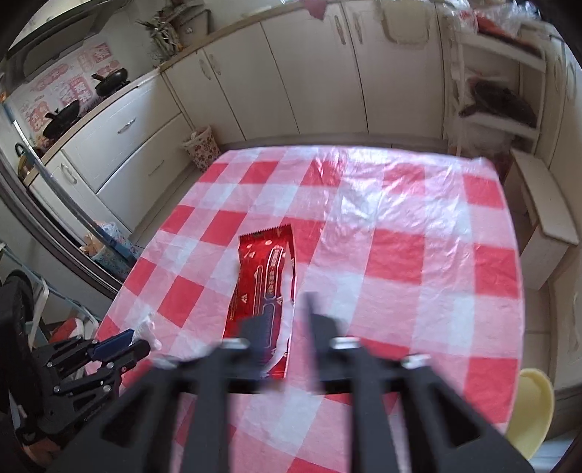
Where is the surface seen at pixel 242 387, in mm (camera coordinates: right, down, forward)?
(-17, 52, 65)

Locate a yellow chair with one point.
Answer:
[528, 408]

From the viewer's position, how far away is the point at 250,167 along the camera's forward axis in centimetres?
37.4

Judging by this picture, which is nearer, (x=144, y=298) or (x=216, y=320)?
(x=216, y=320)

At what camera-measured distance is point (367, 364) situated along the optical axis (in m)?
0.067

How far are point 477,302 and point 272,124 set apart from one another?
1251 millimetres

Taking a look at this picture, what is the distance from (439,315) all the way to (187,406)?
0.245 m

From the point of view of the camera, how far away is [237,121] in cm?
121.4

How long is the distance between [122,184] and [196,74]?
0.743 m

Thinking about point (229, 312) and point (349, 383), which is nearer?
point (349, 383)

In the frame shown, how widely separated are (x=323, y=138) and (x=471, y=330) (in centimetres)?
115.7

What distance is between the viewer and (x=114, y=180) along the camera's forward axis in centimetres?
93.2

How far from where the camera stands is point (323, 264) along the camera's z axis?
0.223 metres

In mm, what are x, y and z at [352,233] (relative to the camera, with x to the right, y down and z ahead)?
(65, -3, 235)

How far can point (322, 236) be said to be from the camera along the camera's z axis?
24.4 cm

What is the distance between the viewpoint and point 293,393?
0.152m

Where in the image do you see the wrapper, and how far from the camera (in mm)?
[263, 288], 202 mm

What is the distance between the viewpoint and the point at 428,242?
0.654ft

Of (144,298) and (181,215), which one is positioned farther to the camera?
(181,215)
